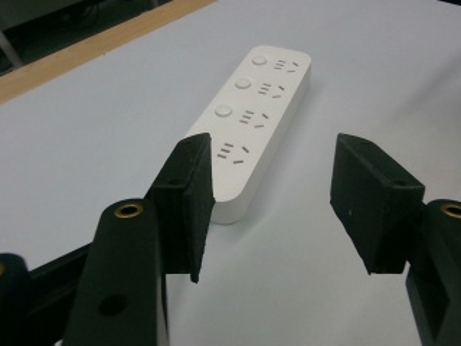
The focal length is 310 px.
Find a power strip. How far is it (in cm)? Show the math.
Position in the image: (255, 123)
Opposite edges: (205, 110), (277, 147)
Size in the image = √((277 - 205)² + (147 - 110)²) = 81 px
Real size ≈ 7.2 cm
Distance from the camera = focal length · real size / size in the image = 310 · 7.2 / 81 = 27.6 cm
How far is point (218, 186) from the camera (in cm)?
23.0
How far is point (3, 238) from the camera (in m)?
0.245
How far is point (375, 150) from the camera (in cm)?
9.6
